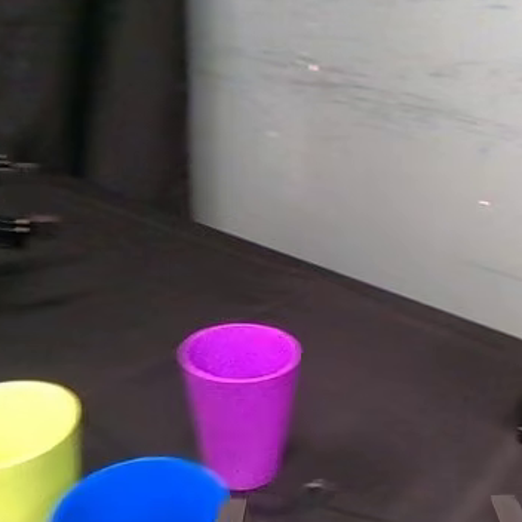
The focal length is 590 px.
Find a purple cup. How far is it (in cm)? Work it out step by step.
Pixel: (240, 367)
Edges: (239, 324), (239, 490)
Size in the image = 490 − 324 = 166 px
Real size ≈ 9.6 cm
Distance from the camera = focal length × real size / size in the image = 590 × 9.6 / 166 = 34.1 cm
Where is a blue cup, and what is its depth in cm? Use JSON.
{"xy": [138, 515], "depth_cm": 24.4}
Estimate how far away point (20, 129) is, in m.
0.873
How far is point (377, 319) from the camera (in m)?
0.548
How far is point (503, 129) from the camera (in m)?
0.733
